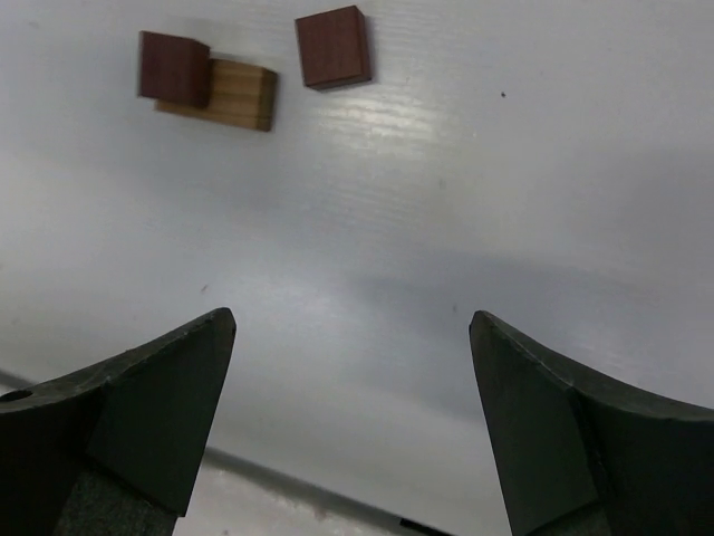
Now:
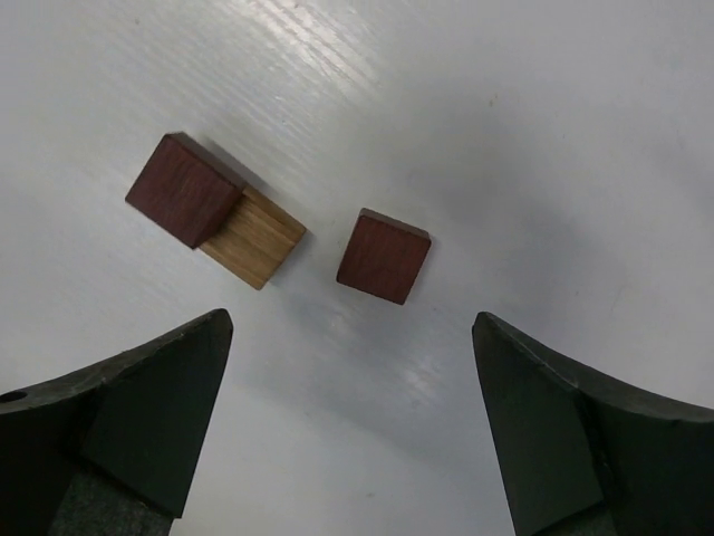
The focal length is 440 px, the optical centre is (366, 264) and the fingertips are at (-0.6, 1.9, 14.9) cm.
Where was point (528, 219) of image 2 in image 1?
out of view
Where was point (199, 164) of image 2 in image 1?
[166, 41]
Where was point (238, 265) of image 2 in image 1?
[234, 116]
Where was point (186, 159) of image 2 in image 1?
[156, 41]
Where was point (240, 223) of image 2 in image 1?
[221, 83]
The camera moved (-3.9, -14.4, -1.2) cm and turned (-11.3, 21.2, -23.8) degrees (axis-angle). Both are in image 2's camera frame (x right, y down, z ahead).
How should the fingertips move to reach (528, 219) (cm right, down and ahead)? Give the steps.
In image 1: out of view, so can't triangulate
Depth by eye ~ 18.0 cm
Right of the camera = (x - centre x) * depth / focal length = (528 - 366) * 18.0 / 440 = 6.6 cm
Down from the camera = (y - centre y) * depth / focal length = (219 - 264) * 18.0 / 440 = -1.8 cm
From the fingertips = (right, down, depth) - fingertips = (6.6, -1.8, 18.0) - (-0.6, 1.9, 14.9) = (7.2, -3.7, 3.1) cm
Is that point where the fingertips would close? no
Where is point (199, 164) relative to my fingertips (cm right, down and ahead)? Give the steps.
In image 1: (166, 41)
Lens distortion: small
Corrected for the turn = (166, 41) rotated by (11.3, -21.2, 23.8) degrees = (57, -302)
Shift in y = -302 - 164 = -466 px
Pixels from centre = -302 - 264 = -566 px
Depth = (focal length * move down - pixels from centre * move ahead) / shift = (440 * (-14.4) - (-566) * (-1.2)) / (-466) = (-6336 - 679.2) / (-466) = -7015.2 / (-466) = 15.1 cm
Right of the camera = (x - centre x) * depth / focal length = (199 - 366) * 15.1 / 440 = -5.7 cm
Down from the camera = (y - centre y) * depth / focal length = (164 - 264) * 15.1 / 440 = -3.4 cm
From the fingertips = (right, down, depth) - fingertips = (-5.7, -3.4, 15.1) - (-0.6, 1.9, 14.9) = (-5.1, -5.3, 0.2) cm
Is that point where the fingertips would close? no
